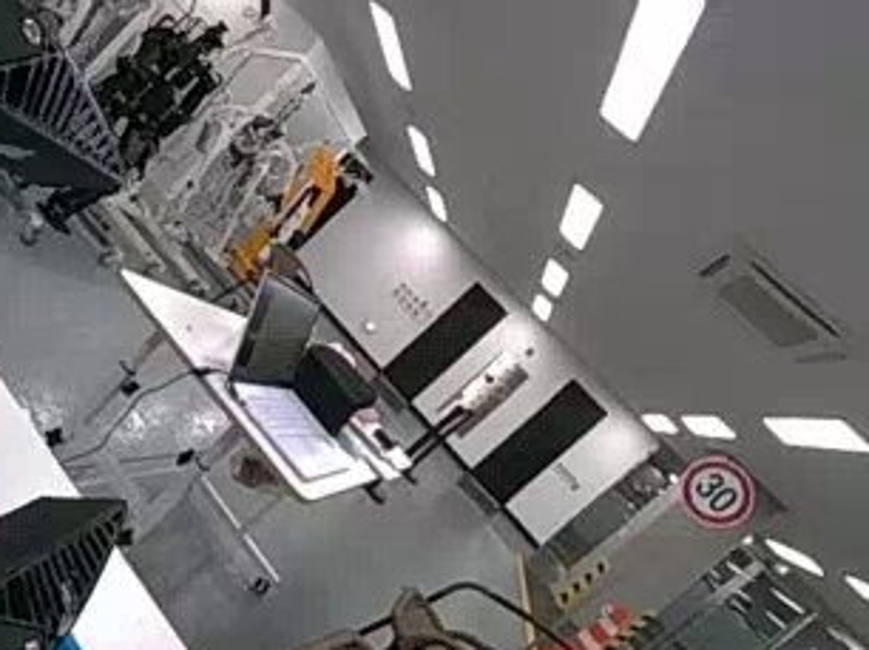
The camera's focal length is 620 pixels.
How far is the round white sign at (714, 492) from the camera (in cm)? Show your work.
Physical size ≈ 47.3 cm
Endpoints: (682, 492), (753, 492)
Size in pixels = 753 - 682 = 71 px
Depth = focal length · physical size / size in pixels = 620 · 47.3 / 71 = 413.0 cm
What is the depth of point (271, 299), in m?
1.246
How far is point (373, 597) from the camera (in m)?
3.123
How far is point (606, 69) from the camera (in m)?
3.334
